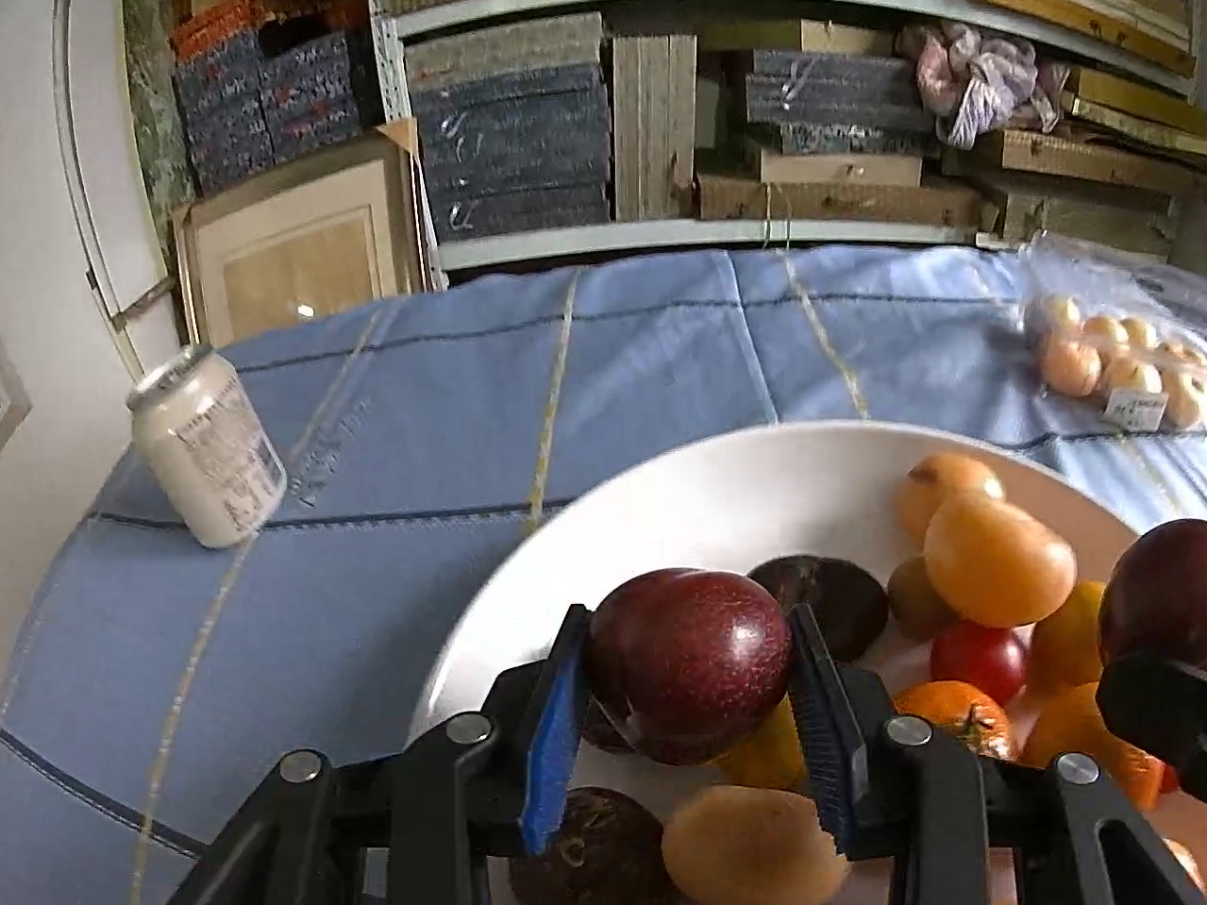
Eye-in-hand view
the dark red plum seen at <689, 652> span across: 1.5 in
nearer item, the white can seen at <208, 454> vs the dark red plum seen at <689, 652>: the dark red plum
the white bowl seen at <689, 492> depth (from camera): 8.1 in
